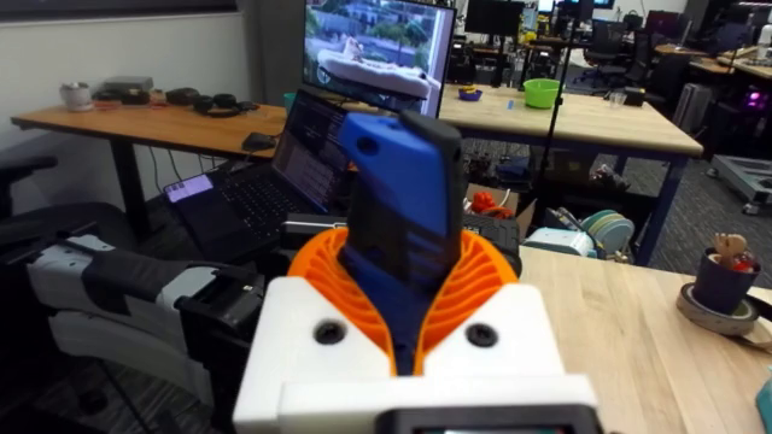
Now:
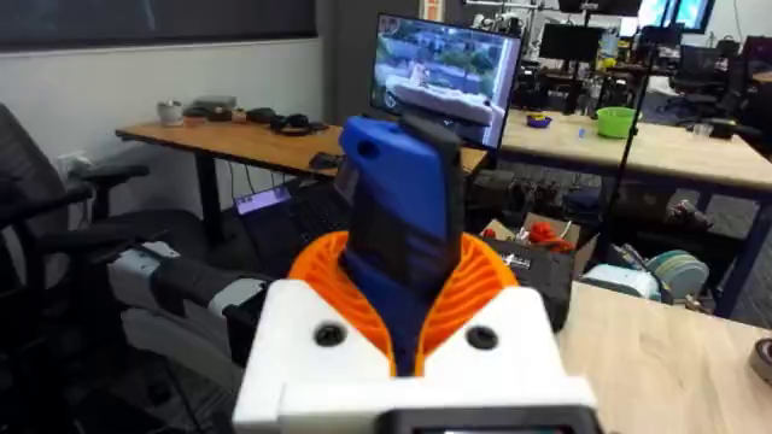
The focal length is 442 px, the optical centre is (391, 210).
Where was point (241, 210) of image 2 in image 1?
[173, 197]
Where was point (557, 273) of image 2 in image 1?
[505, 238]
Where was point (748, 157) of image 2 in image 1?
[658, 122]
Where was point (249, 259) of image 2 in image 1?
[183, 249]
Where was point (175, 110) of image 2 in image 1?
[82, 93]
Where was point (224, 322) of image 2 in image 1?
[177, 316]
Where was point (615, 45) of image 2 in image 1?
[535, 19]
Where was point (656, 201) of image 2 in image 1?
[580, 167]
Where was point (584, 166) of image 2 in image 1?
[515, 137]
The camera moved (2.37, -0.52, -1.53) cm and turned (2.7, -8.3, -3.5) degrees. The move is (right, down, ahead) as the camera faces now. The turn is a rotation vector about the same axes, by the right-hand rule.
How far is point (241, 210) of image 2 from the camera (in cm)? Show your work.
In image 1: (173, 197)
Lens distortion: small
Without the rotation = (173, 197) rotated by (-2.7, 8.3, 3.5) degrees = (248, 207)
Shift in x = 248 - 241 = 7 px, too small to triangulate
Estimated depth ≈ 111.3 cm
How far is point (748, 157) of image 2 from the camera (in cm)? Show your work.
In image 1: (658, 122)
Lens distortion: small
Without the rotation = (658, 122) rotated by (-2.7, 8.3, 3.5) degrees = (757, 155)
Shift in x = 757 - 748 = 9 px, too small to triangulate
Estimated depth ≈ 203.7 cm
